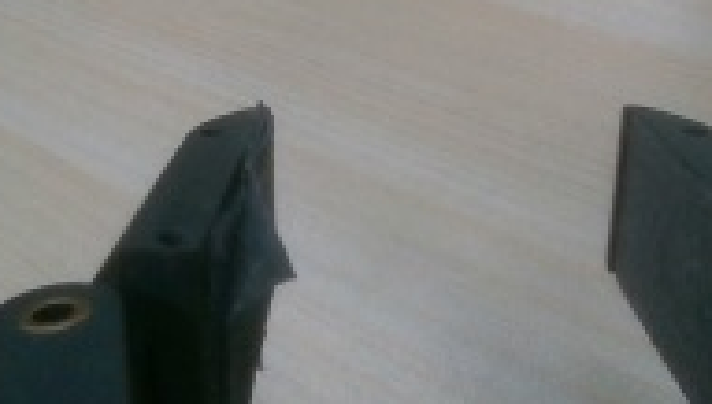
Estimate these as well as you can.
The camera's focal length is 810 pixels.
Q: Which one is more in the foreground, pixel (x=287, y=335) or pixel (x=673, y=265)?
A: pixel (x=673, y=265)
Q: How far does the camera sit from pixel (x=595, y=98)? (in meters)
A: 0.175 meters
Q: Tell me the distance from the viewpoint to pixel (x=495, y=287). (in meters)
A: 0.154 meters
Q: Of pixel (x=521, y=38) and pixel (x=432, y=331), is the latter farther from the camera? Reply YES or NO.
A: NO
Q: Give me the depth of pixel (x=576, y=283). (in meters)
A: 0.151 meters
